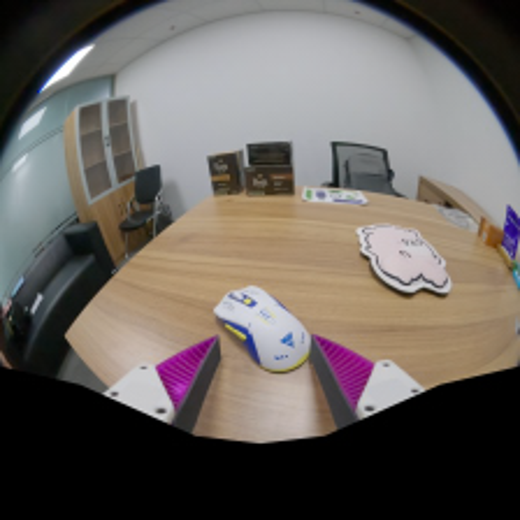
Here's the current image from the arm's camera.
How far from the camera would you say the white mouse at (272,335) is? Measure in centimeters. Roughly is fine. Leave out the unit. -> 18
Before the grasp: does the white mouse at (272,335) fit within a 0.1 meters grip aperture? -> yes
